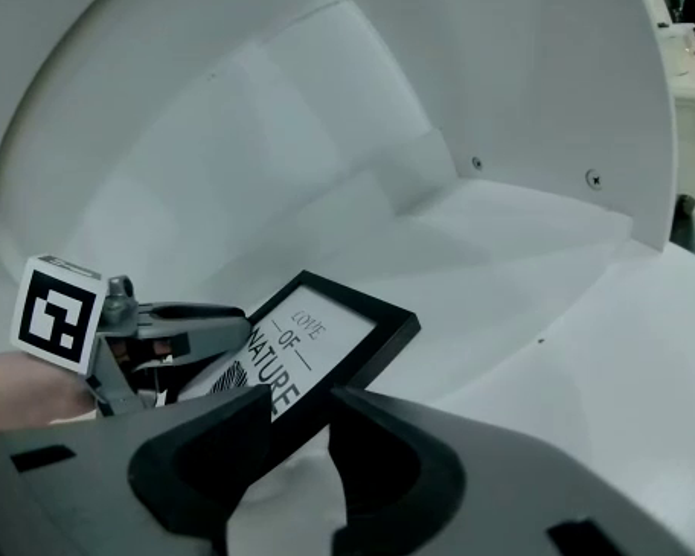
Query: How far back from the lens is the curved white backdrop at (267, 105), in m? Just the number.
Result: 0.212
Query: The surface at (116, 308) and the surface at (328, 203): which is further from the camera?
Result: surface at (328, 203)
Query: From where the camera stands, is the surface at (267, 111) or the surface at (413, 157) closer?
Result: surface at (267, 111)
Query: Say the depth of the surface at (206, 101). Report lengths in m. Just the number.
Result: 0.191
